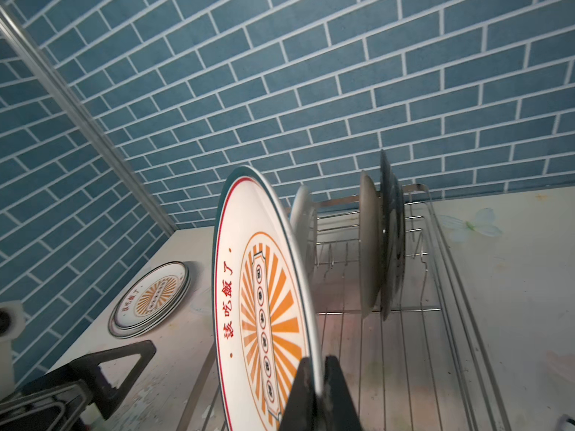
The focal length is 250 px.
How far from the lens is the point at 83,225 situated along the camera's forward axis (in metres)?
0.773

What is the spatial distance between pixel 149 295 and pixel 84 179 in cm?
39.6

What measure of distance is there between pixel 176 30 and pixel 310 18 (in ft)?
0.947

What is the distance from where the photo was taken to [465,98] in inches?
17.46

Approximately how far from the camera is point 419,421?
10.76 inches

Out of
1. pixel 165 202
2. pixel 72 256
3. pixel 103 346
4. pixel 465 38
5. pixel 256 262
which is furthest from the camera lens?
pixel 165 202

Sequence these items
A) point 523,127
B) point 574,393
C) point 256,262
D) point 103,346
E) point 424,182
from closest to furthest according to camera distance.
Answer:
point 256,262 < point 574,393 < point 523,127 < point 424,182 < point 103,346

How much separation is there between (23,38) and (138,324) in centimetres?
70.4

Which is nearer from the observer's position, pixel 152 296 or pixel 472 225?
pixel 472 225

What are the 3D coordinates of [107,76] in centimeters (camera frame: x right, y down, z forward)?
(-44.0, -32.3, 69.7)

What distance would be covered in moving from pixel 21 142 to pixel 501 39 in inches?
40.86

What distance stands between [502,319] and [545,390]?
0.086 m

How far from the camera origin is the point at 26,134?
2.304 ft

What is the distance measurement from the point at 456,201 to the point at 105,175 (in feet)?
3.222

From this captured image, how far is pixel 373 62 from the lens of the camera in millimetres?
469

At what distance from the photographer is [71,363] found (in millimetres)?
256

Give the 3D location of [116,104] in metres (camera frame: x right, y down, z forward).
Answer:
(-0.451, -0.276, 0.742)

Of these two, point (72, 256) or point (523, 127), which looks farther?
point (72, 256)

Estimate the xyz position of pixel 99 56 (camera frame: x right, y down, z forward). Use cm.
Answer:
(-44.0, -35.3, 67.1)

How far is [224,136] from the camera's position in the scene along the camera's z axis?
2.244ft

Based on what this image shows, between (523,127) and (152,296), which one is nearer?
(523,127)

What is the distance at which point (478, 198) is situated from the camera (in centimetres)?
49.9

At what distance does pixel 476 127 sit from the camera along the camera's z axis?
46.1 cm
